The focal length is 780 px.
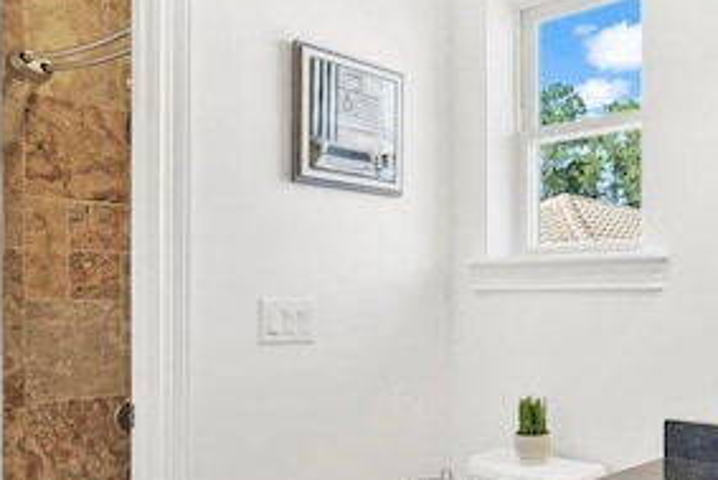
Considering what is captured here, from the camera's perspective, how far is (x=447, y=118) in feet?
8.91

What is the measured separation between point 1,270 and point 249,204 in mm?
1613

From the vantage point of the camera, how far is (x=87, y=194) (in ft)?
11.8

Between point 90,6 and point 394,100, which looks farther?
point 90,6

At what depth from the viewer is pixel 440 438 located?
8.58 feet

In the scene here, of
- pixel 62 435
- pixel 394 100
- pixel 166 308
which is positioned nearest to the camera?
pixel 166 308

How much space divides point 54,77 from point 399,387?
196 cm

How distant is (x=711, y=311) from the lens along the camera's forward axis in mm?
1915

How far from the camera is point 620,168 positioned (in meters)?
2.35

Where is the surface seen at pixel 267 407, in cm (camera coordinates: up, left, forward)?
(-46, 23, 220)

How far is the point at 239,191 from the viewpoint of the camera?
7.22 feet

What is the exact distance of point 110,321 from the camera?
11.7ft

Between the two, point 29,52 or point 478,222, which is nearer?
point 478,222

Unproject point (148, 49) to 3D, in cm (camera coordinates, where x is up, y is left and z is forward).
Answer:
(44, 47, 212)

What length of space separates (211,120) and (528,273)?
3.24 ft

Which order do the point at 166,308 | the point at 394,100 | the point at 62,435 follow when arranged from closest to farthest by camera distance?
the point at 166,308 < the point at 394,100 < the point at 62,435

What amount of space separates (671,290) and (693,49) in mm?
648

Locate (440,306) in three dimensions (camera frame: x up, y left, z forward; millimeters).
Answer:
(-225, -282, 2654)

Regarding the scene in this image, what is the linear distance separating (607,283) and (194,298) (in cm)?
110

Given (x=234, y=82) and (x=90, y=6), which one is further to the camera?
(x=90, y=6)

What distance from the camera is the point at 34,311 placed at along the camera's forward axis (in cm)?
344

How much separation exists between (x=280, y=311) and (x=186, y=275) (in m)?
0.28

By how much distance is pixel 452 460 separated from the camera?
261cm
